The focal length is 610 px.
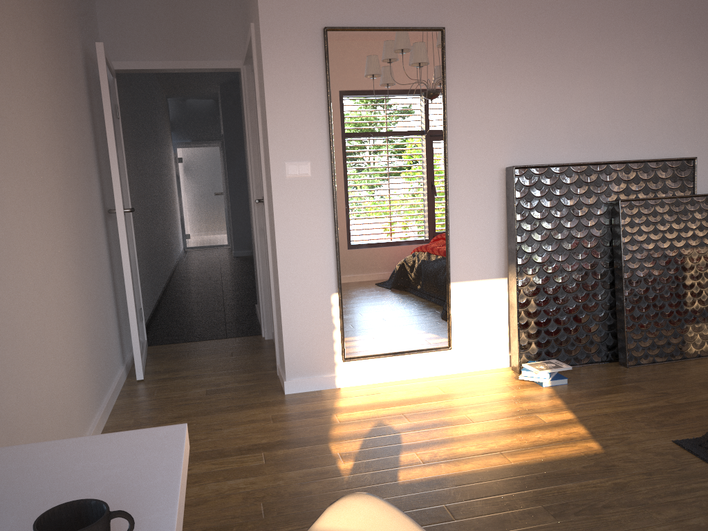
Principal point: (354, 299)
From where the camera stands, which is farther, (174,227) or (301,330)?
(174,227)

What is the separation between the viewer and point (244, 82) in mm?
4532

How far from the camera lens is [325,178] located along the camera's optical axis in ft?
11.2

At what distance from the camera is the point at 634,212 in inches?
145

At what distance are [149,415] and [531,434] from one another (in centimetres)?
200

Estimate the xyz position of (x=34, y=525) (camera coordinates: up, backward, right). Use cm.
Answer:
(-26, -70, -36)

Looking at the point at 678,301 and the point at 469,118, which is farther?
the point at 678,301

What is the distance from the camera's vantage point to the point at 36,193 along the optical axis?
2.45 meters

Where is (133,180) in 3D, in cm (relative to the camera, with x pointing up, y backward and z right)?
(106, -546, -197)

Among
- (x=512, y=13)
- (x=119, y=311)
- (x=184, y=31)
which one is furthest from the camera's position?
(x=184, y=31)

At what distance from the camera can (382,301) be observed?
11.8 feet

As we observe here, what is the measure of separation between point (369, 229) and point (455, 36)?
1180mm

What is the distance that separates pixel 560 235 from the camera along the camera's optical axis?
12.1 ft

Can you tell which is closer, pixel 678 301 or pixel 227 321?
pixel 678 301

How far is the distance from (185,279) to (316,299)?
525cm

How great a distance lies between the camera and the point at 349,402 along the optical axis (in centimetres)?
339

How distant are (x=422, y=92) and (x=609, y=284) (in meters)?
1.65

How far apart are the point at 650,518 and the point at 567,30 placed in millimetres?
2759

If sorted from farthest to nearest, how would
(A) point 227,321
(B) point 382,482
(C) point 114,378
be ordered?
(A) point 227,321
(C) point 114,378
(B) point 382,482

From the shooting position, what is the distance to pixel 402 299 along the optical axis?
3.63 meters

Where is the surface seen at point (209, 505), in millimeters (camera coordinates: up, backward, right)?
(-797, -2362, -559)

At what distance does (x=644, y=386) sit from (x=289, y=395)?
2.00 metres

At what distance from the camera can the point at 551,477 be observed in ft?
8.02
